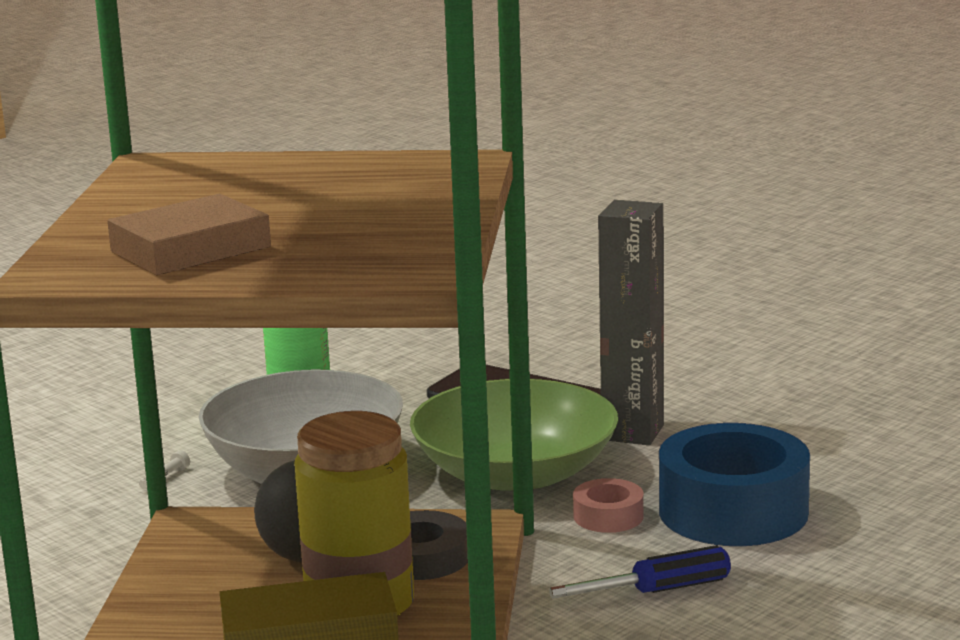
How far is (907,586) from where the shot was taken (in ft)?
4.326

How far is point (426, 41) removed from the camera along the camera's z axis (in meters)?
2.964

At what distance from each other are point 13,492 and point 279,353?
49.7 centimetres

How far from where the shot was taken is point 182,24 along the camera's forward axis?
3.147 metres

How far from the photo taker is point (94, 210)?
121.5 cm

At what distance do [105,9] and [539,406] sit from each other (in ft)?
1.600

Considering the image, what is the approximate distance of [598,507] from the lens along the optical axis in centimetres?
140.5

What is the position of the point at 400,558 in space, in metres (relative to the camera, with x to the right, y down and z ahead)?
(-0.051, 0.154, 1.249)

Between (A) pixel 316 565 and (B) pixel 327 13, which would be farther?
(B) pixel 327 13

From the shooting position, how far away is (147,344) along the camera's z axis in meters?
1.385

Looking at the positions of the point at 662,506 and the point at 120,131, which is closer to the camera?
the point at 120,131

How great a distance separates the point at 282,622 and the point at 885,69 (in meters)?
1.745

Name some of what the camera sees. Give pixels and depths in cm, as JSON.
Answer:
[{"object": "bolt", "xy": [175, 463], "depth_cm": 152.5}, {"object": "box", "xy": [632, 317], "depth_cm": 151.4}]

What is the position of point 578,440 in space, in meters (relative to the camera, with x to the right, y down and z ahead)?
(0.078, 0.095, 1.530)

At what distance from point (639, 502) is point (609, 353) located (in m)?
0.159

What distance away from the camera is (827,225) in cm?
205.6

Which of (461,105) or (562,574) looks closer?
(461,105)

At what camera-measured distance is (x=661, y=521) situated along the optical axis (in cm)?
142.3
